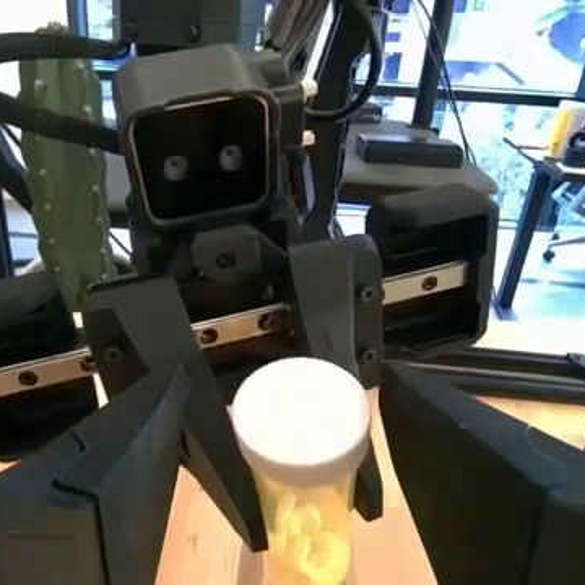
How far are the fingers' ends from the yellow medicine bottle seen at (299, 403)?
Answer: Close to 0.7 cm.
